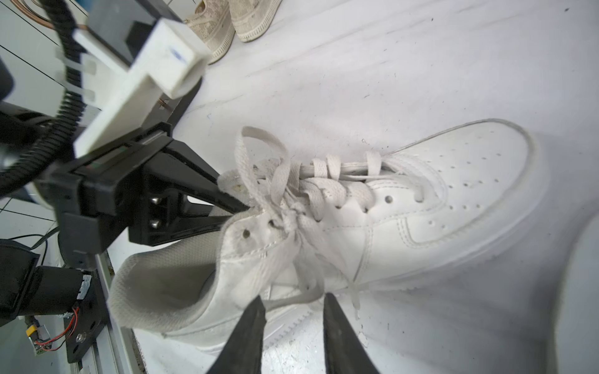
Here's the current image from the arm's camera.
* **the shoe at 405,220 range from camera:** 4.7 inches
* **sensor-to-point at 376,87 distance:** 10.3 inches
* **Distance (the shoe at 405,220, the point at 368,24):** 12.8 inches
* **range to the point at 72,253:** 4.7 inches
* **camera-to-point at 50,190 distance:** 4.1 inches
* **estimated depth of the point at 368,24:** 12.6 inches
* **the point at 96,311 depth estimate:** 12.1 inches
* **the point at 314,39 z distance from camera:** 14.3 inches
